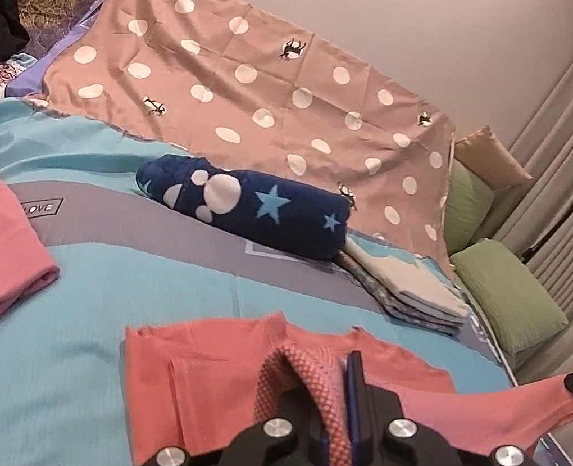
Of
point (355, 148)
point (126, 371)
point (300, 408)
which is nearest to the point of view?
point (300, 408)

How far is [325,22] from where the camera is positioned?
1.12 meters

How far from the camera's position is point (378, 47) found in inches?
47.13

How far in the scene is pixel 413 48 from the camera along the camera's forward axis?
1.22 m

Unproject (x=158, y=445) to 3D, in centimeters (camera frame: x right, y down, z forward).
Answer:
(-9.2, 13.8, 18.9)

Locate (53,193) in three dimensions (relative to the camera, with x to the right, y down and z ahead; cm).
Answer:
(-32.9, -6.4, 40.2)

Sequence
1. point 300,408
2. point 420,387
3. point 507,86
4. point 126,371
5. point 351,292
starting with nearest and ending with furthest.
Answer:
point 300,408 → point 126,371 → point 420,387 → point 351,292 → point 507,86

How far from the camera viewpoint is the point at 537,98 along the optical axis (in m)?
1.39

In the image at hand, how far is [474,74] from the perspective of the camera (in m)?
1.31

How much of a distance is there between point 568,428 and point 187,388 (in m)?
1.46

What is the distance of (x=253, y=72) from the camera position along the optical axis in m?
1.01

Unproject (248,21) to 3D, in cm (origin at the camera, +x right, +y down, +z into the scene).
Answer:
(-15.1, -70.7, 99.9)

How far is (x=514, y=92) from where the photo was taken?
1.37 meters

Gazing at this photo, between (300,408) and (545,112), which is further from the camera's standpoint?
(545,112)

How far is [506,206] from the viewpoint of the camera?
148.6 centimetres

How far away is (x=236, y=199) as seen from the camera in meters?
0.52

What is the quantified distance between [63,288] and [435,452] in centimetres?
32.9

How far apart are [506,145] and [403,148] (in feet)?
2.74

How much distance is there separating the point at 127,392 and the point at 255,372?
0.384 ft

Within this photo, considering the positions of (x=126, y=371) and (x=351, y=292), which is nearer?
(x=126, y=371)

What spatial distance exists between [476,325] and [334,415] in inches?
34.83

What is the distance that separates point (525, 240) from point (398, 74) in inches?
38.21

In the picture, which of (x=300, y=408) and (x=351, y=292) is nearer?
(x=300, y=408)
